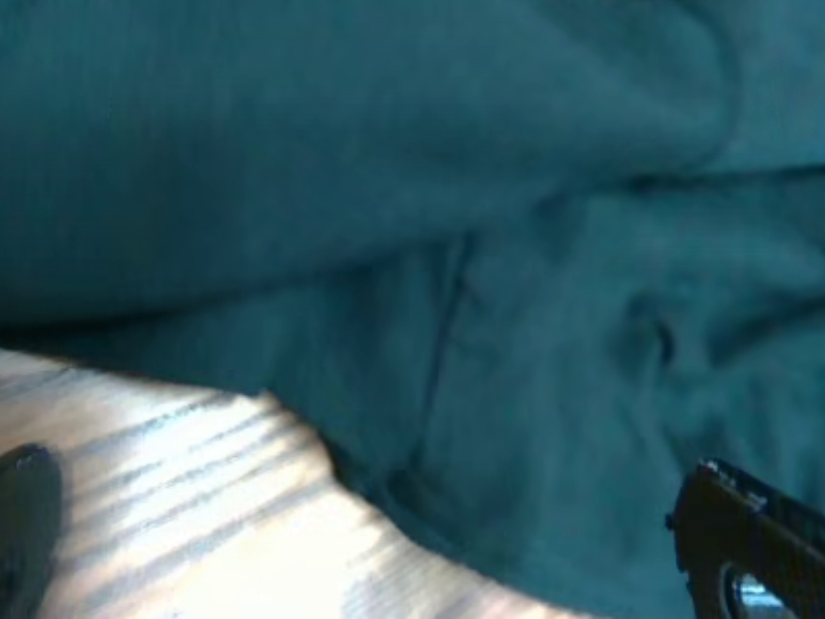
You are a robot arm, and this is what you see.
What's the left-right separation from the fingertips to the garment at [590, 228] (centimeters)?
right 5.1 centimeters

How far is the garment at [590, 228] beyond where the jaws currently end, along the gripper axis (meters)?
0.073 meters

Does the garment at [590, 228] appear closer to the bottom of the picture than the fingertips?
no

